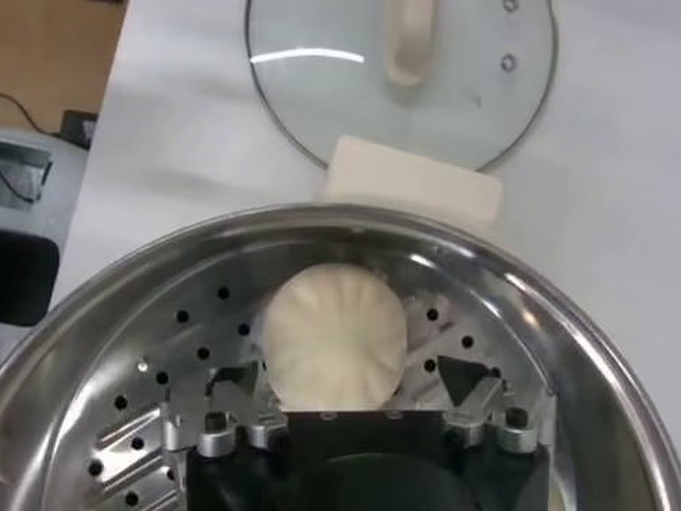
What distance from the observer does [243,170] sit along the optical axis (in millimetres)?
394

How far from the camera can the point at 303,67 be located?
405mm

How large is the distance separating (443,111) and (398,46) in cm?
7.2

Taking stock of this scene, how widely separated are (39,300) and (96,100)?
1.818ft

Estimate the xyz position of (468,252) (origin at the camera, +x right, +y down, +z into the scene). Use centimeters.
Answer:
(5.3, -0.1, 19.2)

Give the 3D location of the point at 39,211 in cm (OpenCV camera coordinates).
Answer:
(-57.7, -8.3, 85.6)

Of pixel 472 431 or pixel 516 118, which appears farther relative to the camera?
pixel 516 118

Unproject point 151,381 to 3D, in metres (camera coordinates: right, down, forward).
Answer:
(-0.107, 0.071, 0.255)

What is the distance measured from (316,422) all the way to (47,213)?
90.3 cm

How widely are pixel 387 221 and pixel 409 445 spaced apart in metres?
0.086

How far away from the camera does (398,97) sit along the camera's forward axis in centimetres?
40.5

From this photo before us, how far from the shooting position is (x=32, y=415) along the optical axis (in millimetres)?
199

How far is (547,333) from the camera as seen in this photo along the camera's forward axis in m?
0.202

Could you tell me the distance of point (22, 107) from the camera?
3.652ft

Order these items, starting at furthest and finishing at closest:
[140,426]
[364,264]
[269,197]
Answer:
[269,197], [140,426], [364,264]

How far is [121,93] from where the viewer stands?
0.400 meters

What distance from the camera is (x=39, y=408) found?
202 mm

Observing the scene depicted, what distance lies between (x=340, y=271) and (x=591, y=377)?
0.381 ft

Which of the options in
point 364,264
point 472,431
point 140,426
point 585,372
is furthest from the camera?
point 140,426

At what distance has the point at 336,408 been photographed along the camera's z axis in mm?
197

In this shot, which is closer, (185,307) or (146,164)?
(185,307)

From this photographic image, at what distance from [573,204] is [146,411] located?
379mm

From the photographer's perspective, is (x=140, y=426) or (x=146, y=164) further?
(x=146, y=164)
